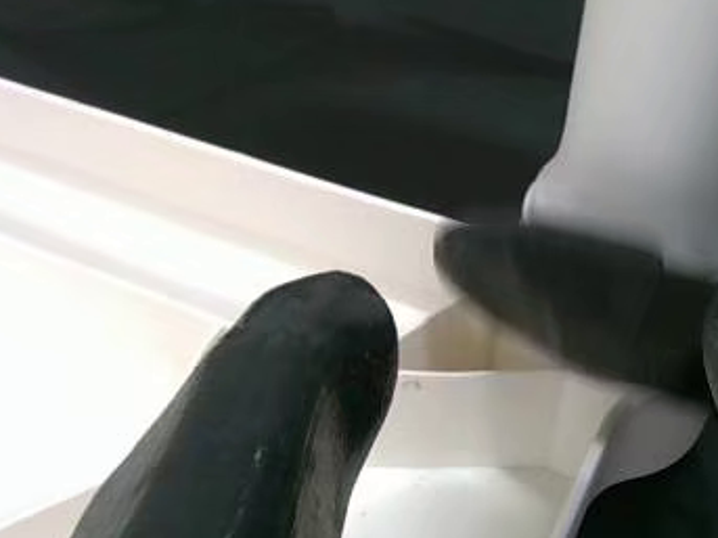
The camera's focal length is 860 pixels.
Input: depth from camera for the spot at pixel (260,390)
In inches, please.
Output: about 3 inches
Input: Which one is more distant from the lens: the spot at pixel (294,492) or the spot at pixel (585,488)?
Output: the spot at pixel (585,488)
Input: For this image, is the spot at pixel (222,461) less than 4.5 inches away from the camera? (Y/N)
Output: Y
